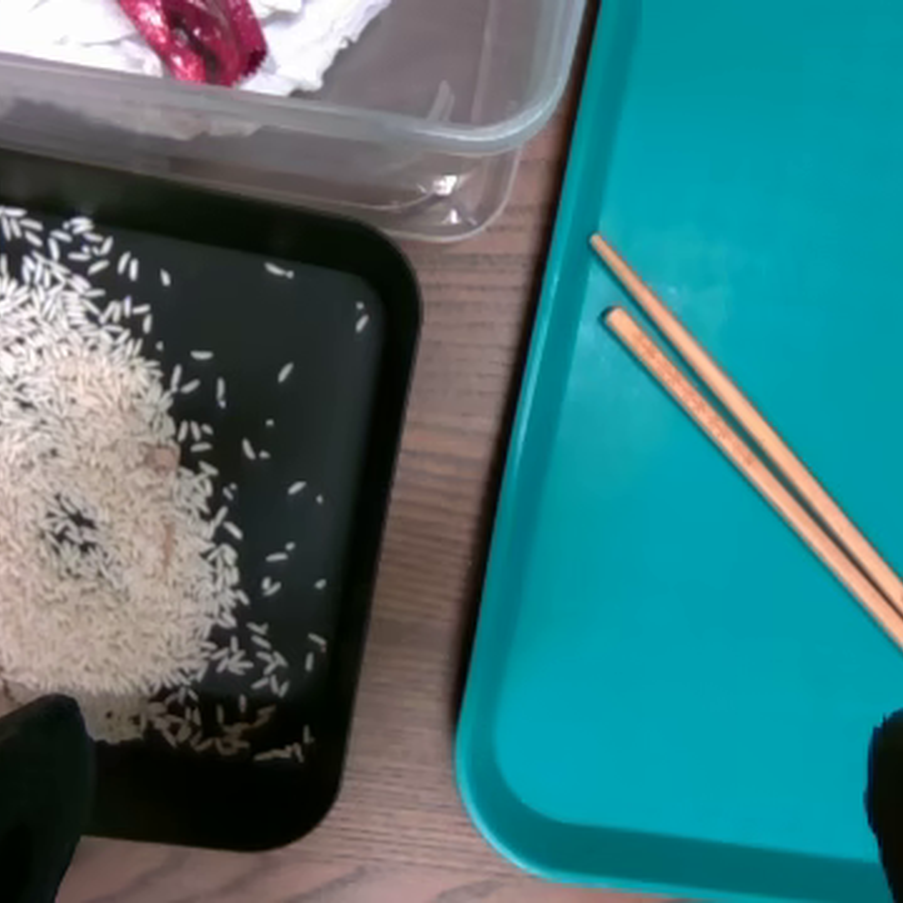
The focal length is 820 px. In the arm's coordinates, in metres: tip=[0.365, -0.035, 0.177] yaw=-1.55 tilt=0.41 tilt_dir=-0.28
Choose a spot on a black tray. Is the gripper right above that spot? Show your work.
Black tray: pixel (359, 500)
Spot straight below the gripper: (410, 516)
Offset right in the picture ~ -0.017 m
Offset up in the picture ~ 0.006 m
Picture right, in the arm's axes = (cos(yaw), sin(yaw)) = (cos(-1.55), sin(-1.55)) = (0.021, -1.000)
Picture up, in the arm's axes = (-sin(yaw), cos(yaw)) = (1.000, 0.021)
Move = offset right * picture right + offset up * picture up = -0.017 * (0.021, -1.000) + 0.006 * (1.000, 0.021) = (0.006, 0.017) m
Target = tip + move = (0.365, -0.035) + (0.006, 0.017) = (0.371, -0.018) m
Distance to move = sqrt(0.006**2 + 0.017**2) = 0.018 m
Lined up (within 0.02 m)? 0.018 < 0.02, so yes
